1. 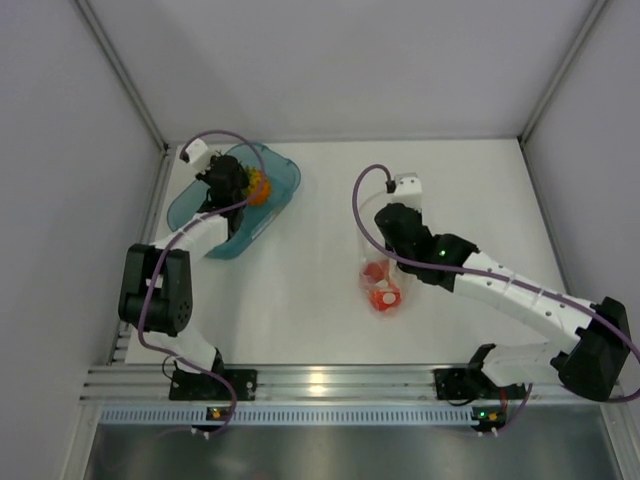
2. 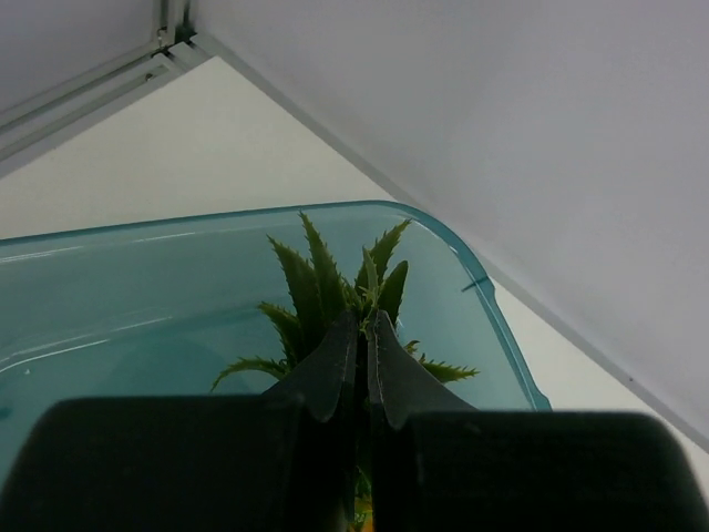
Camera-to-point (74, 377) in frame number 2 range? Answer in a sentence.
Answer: In camera coordinates, point (74, 377) in frame number 2 has a depth of 25.8 centimeters.
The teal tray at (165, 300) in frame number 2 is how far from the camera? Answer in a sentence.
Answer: The camera sees the teal tray at (165, 300) in frame number 2 at a depth of 28.1 centimeters.
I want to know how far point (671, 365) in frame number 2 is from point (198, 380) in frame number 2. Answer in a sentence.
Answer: The real-world distance between point (671, 365) in frame number 2 and point (198, 380) in frame number 2 is approximately 44.5 centimeters.
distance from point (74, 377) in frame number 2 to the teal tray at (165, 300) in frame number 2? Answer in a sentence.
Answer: Going straight from point (74, 377) in frame number 2 to the teal tray at (165, 300) in frame number 2 covers 6.7 centimeters.
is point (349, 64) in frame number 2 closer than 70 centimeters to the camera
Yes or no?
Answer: Yes
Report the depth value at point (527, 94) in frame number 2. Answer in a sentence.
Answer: The estimated depth of point (527, 94) in frame number 2 from the camera is 32.7 centimeters.
